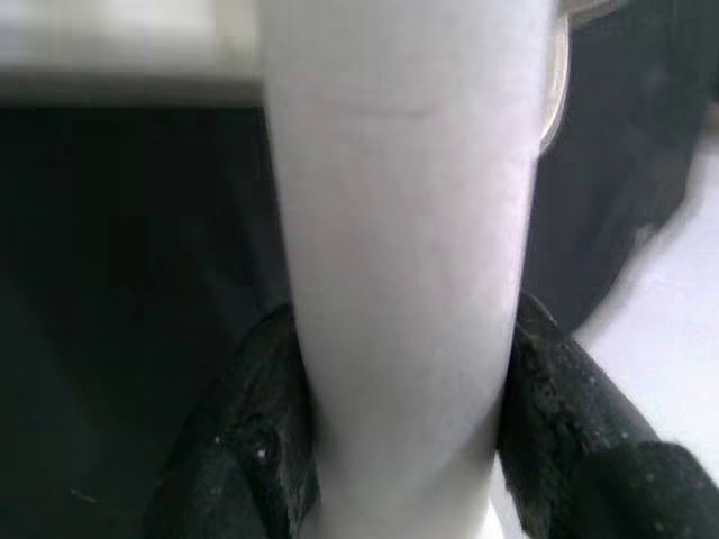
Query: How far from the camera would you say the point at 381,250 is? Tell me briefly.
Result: The point at 381,250 appears at a camera distance of 56 millimeters.
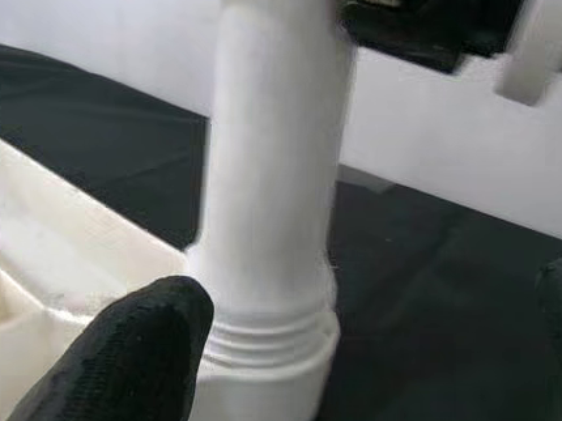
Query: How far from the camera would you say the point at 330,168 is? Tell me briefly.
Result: The point at 330,168 appears at a camera distance of 166 millimeters.
